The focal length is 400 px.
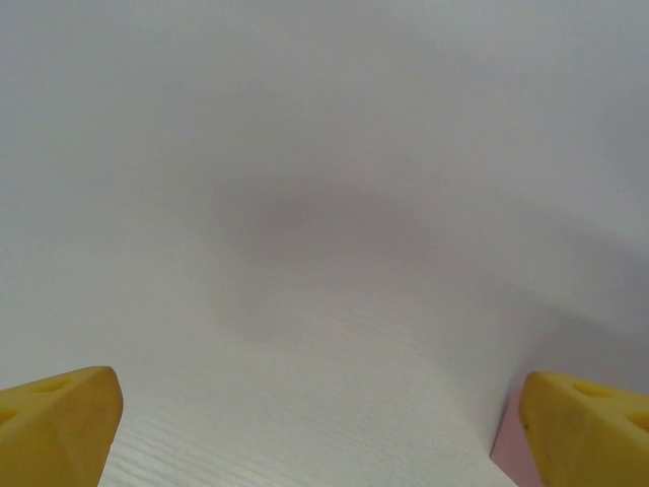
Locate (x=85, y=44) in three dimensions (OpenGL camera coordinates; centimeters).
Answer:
(-12.8, 10.8, -21.4)

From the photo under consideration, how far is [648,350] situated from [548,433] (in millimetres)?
211

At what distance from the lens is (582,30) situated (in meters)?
0.264

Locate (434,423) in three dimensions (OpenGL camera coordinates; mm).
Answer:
(60, -95, -209)

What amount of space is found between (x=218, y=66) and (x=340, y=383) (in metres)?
0.185

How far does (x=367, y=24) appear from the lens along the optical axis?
241 millimetres

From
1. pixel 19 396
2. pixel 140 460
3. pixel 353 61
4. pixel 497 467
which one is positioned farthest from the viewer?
pixel 353 61

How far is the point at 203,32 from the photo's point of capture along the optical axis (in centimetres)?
22.4

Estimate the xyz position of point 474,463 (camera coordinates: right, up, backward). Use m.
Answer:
(0.081, -0.116, -0.209)

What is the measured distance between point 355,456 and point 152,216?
0.527 ft

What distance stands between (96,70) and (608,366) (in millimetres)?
333

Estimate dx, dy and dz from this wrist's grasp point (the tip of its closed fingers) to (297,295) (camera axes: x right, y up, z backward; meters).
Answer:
(-0.014, 0.007, -0.116)

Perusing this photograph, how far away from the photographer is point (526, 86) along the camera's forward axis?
9.86 inches

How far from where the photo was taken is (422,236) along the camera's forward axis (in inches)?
8.84

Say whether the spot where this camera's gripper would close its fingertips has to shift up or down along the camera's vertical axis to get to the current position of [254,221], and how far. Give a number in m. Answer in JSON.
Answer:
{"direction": "up", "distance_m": 0.046}

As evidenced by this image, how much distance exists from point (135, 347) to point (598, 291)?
0.261 meters

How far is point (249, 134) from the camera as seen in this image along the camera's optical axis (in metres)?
0.219

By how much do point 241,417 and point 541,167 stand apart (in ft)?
0.735

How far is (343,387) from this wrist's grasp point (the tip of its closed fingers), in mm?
119

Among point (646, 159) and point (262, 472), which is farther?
point (646, 159)

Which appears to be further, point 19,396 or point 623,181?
point 623,181

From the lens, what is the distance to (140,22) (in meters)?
0.220

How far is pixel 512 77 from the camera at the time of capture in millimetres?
250

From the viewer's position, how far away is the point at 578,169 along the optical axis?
0.808 feet

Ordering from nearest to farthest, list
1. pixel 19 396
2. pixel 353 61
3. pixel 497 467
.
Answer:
pixel 19 396
pixel 497 467
pixel 353 61

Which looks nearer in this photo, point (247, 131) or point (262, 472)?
point (262, 472)

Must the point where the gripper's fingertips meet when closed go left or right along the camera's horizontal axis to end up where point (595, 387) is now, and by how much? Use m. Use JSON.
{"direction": "right", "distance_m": 0.054}
